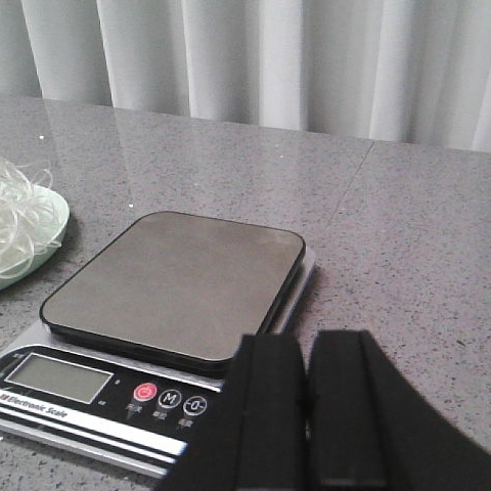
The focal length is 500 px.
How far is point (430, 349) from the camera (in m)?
0.331
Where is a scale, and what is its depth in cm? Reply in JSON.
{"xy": [109, 378], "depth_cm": 27.5}
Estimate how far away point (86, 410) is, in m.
0.258
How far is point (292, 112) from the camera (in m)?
0.687
